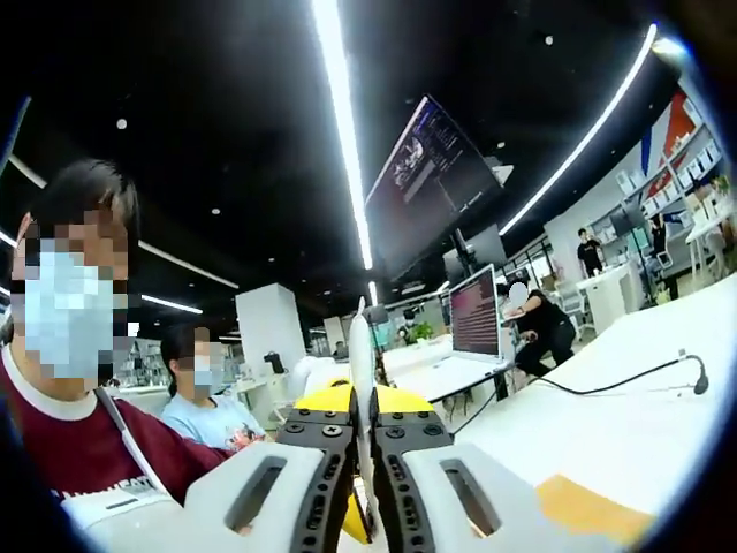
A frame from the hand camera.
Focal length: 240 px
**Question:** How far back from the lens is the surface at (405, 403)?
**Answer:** About 3.4 inches

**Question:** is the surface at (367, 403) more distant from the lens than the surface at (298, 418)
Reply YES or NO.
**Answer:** YES

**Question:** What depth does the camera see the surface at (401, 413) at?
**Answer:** About 3.1 inches

